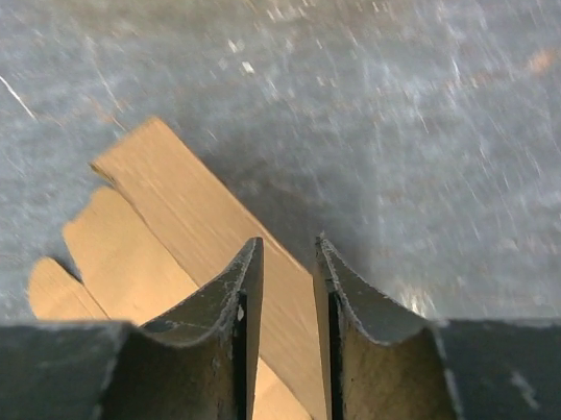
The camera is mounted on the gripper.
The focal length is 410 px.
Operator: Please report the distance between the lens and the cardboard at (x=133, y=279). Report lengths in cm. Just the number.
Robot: 33.9
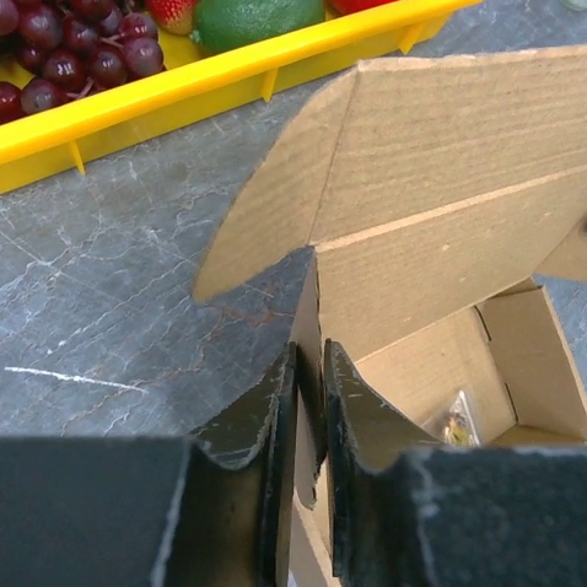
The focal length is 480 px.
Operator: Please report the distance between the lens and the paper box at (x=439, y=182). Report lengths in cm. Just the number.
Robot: 13.7
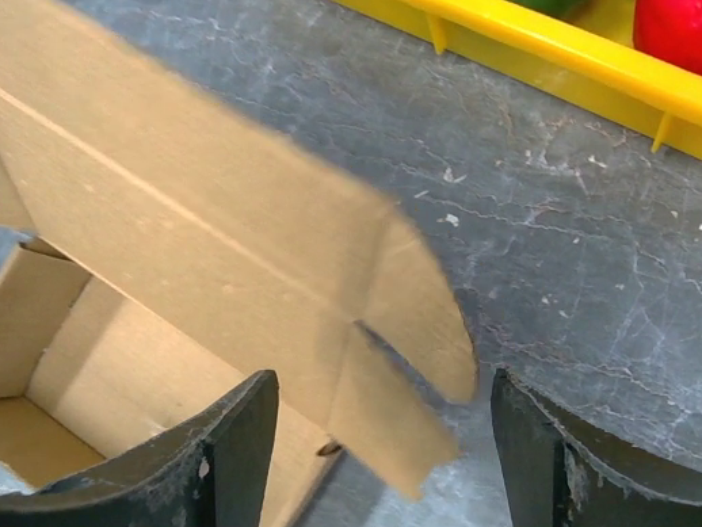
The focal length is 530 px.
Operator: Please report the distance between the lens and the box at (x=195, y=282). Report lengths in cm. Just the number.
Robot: 19.7
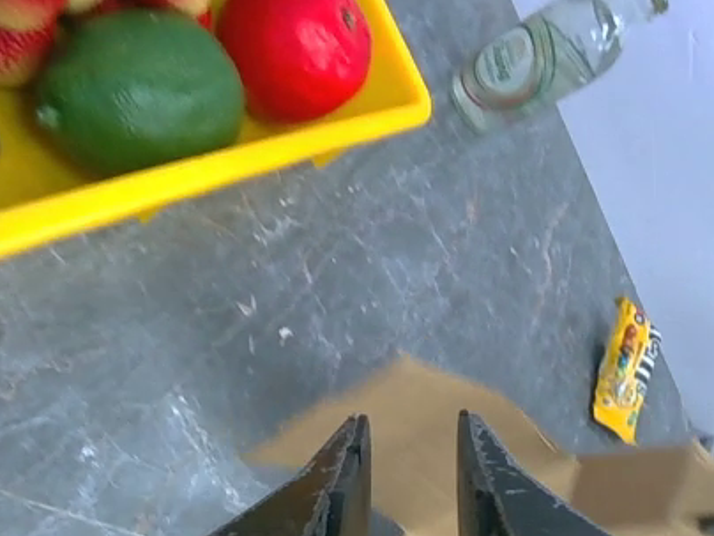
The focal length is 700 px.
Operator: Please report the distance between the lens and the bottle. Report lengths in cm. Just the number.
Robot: 49.8
